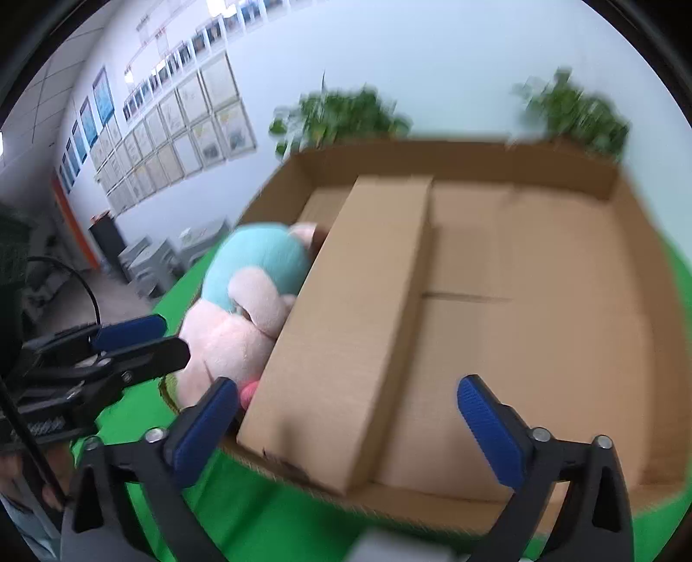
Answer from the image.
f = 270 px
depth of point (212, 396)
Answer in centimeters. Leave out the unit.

8.7

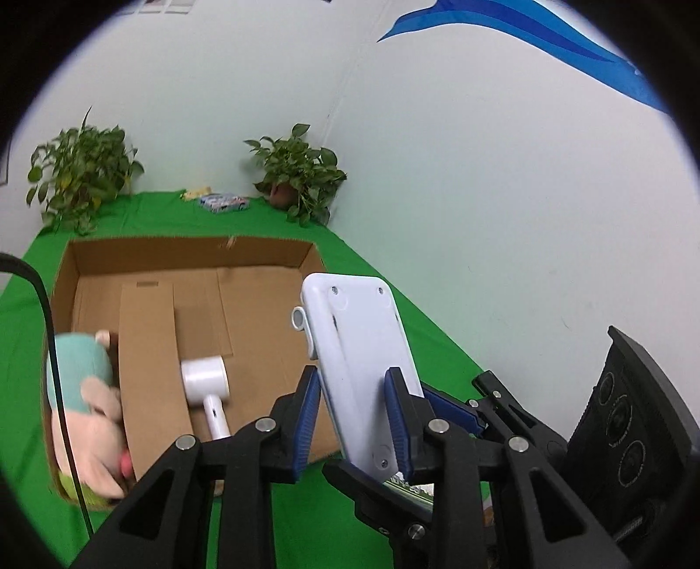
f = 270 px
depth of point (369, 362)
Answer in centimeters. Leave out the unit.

13.4

